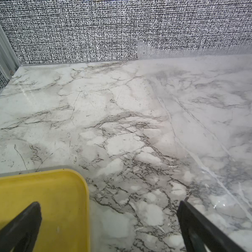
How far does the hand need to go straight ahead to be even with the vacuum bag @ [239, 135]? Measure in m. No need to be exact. 0.12
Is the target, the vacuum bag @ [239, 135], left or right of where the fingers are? right
